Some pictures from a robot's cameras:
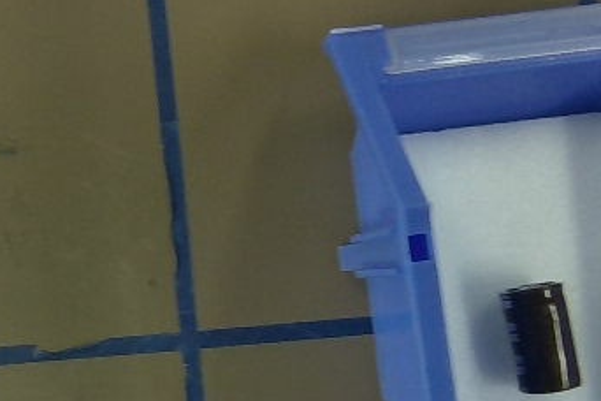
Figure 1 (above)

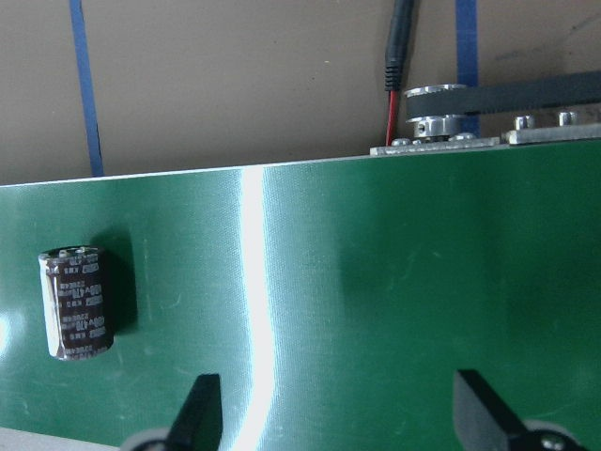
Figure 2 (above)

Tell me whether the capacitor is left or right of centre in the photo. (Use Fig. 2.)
left

